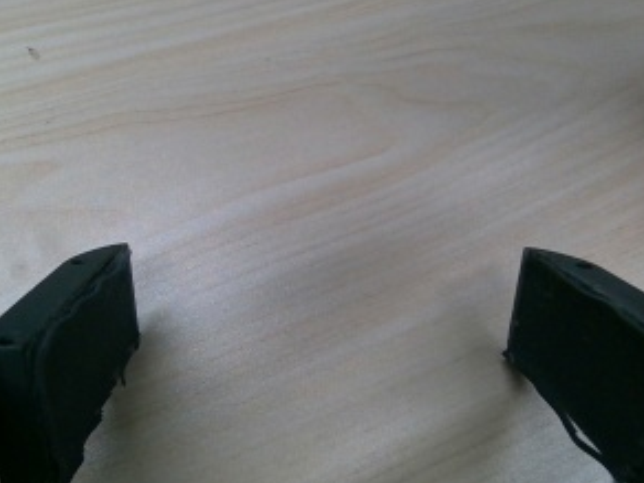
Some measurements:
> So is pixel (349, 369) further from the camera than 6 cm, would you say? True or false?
true
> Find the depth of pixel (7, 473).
5.8 cm
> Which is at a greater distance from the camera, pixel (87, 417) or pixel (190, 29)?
pixel (190, 29)
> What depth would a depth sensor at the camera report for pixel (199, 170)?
12.3 cm
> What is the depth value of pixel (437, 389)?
10.0 cm
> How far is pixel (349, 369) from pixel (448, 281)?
3.2 cm
